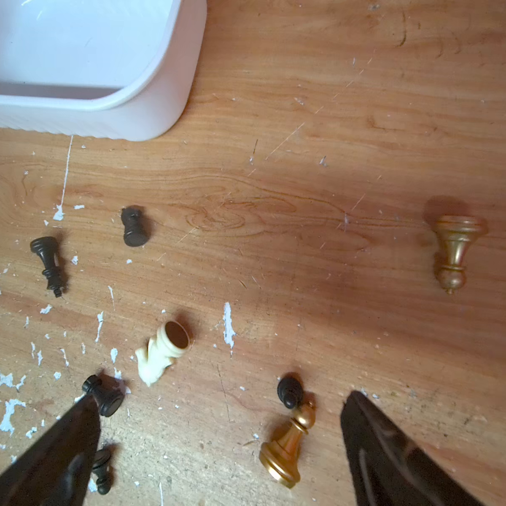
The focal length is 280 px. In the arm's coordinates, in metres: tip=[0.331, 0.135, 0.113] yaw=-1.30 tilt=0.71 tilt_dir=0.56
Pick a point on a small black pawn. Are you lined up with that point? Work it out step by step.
Small black pawn: at (289, 391)
Going straight down, the gripper lands at: (260, 361)
Offset right in the image ≈ 0.019 m
Offset up in the image ≈ -0.015 m
Image right, in the arm's axes = (cos(yaw), sin(yaw)) = (cos(-1.30), sin(-1.30)) = (0.267, -0.964)
Image up, in the arm's axes = (-sin(yaw), cos(yaw)) = (0.964, 0.267)
Move = offset right × image right + offset up × image up = 0.019 × (0.267, -0.964) + (-0.015) × (0.964, 0.267) = (-0.009, -0.022) m
Goal = tip + move = (0.331, 0.135) + (-0.009, -0.022) = (0.322, 0.113) m
Length of the move = √((-0.009)² + (-0.022)²) = 0.024 m
Lined up (within 0.02 m)? 0.024 ≥ 0.02, so no
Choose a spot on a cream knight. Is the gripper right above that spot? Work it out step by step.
Cream knight: at (162, 353)
Going straight down, the gripper lands at: (260, 361)
Offset right in the image ≈ -0.063 m
Offset up in the image ≈ 0.004 m
Image right, in the arm's axes = (cos(yaw), sin(yaw)) = (cos(-1.30), sin(-1.30)) = (0.267, -0.964)
Image up, in the arm's axes = (-sin(yaw), cos(yaw)) = (0.964, 0.267)
Move = offset right × image right + offset up × image up = -0.063 × (0.267, -0.964) + 0.004 × (0.964, 0.267) = (-0.013, 0.062) m
Goal = tip + move = (0.331, 0.135) + (-0.013, 0.062) = (0.318, 0.197) m
Length of the move = √((-0.013)² + 0.062²) = 0.063 m
Lined up (within 0.02 m)? 0.063 ≥ 0.02, so no
